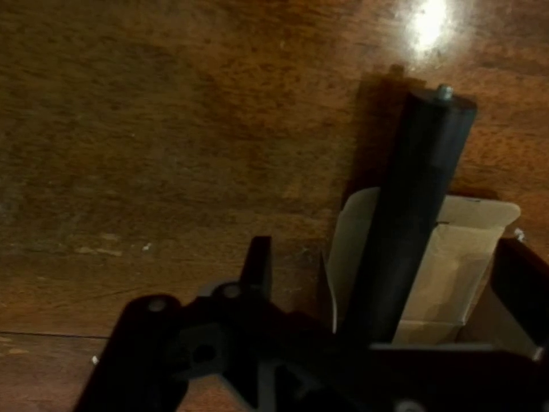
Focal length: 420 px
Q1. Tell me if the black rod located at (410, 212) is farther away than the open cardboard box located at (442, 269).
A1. No

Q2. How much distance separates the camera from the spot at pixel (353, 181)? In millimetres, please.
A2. About 189 millimetres.

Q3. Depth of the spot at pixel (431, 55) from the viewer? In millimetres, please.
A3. About 162 millimetres from the camera.

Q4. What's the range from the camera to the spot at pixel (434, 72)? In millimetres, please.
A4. Roughly 166 millimetres.

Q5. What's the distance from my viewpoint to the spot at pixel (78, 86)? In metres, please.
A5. Roughly 0.163 metres from the viewpoint.

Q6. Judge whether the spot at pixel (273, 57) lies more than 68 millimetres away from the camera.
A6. Yes

